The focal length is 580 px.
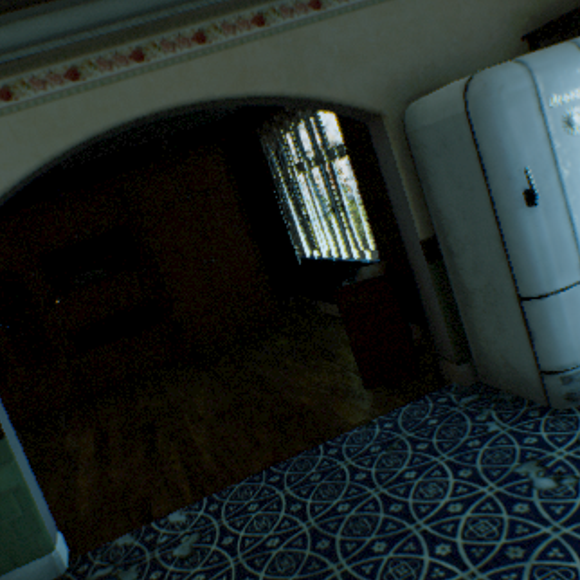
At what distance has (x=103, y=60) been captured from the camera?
3.37m

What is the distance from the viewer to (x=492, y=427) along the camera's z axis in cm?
364

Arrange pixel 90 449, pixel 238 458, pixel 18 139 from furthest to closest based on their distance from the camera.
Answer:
pixel 90 449 → pixel 238 458 → pixel 18 139

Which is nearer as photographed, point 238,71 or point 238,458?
point 238,71

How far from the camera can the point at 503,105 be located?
326 centimetres

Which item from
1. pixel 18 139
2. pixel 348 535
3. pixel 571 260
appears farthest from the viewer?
pixel 571 260

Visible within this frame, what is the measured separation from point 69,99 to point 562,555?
11.2 feet

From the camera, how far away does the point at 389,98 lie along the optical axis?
3.97 metres

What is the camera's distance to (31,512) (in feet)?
11.2

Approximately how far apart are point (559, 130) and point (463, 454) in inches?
75.9

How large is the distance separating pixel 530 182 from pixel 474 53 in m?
1.37

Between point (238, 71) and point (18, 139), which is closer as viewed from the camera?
point (18, 139)

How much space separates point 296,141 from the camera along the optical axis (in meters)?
71.9

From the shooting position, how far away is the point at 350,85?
12.7 feet

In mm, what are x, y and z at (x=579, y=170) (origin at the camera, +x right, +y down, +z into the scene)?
(1638, -686, 3440)

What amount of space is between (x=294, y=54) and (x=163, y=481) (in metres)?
3.21

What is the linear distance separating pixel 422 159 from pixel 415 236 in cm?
56

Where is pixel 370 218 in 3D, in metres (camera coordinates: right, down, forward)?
(0.71, -0.65, 5.36)

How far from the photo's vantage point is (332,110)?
4058 mm

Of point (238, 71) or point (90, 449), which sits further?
point (90, 449)

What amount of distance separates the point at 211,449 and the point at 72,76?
2954 mm

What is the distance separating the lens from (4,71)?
321cm

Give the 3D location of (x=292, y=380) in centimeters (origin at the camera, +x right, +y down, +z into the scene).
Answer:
(1, 89, 563)
